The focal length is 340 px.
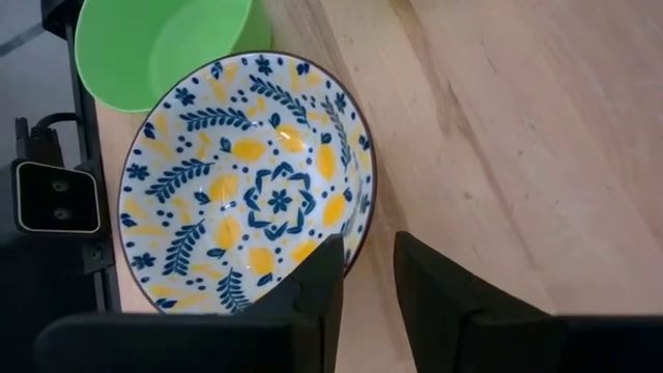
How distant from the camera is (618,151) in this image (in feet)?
0.482

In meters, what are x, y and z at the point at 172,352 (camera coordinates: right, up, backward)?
(-0.017, -0.018, -0.035)

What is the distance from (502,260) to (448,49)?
0.112 m

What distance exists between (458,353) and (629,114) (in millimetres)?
154

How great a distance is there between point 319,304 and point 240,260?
0.112 m

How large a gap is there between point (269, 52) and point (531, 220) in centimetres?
14.0

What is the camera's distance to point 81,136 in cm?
25.0

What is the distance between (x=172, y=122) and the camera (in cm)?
15.6

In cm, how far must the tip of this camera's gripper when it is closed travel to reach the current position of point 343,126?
5.5

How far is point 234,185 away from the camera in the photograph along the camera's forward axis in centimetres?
17.6

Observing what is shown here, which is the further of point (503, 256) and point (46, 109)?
point (46, 109)

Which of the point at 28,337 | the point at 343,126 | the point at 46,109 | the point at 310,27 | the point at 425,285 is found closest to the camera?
the point at 425,285

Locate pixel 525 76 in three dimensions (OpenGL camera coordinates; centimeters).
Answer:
(9.5, 5.5, -16.4)

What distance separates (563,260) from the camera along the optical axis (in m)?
0.146

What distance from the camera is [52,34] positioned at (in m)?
0.287

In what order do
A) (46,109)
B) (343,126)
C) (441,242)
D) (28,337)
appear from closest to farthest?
1. (343,126)
2. (441,242)
3. (28,337)
4. (46,109)

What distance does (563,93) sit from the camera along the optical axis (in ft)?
0.518

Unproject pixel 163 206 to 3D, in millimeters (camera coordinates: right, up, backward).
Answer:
(-81, -10, -157)

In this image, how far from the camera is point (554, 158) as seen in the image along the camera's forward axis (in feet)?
0.505

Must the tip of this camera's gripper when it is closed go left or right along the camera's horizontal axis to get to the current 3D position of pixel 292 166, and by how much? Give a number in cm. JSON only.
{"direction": "left", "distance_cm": 3.2}

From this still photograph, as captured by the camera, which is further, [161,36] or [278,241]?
[161,36]

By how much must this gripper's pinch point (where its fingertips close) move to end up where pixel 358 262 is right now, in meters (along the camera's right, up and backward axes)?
(0.003, -0.021, -0.063)

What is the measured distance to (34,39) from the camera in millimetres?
293

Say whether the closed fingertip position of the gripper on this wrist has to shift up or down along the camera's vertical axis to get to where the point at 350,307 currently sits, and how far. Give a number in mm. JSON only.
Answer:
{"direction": "down", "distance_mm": 43}

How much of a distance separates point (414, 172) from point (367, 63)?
7.0 cm

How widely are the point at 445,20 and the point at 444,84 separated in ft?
0.125

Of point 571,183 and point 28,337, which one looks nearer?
point 571,183
